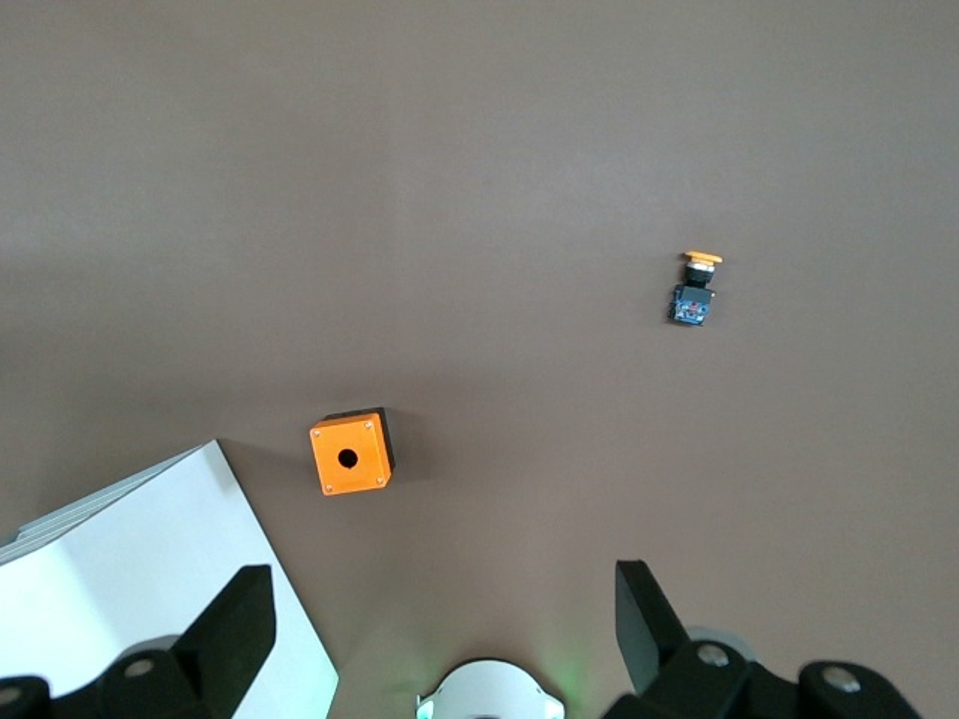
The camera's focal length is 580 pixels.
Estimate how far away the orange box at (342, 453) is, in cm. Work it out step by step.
Real size ≈ 8.3 cm
Endpoints: (315, 458), (390, 446)
Apparent size = √((390 - 315)² + (458 - 446)²) = 76 px
Depth = focal length × real size / apparent size = 580 × 8.3 / 76 = 63.3 cm
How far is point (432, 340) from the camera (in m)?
0.672
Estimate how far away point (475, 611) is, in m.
0.727
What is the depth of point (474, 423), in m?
0.687
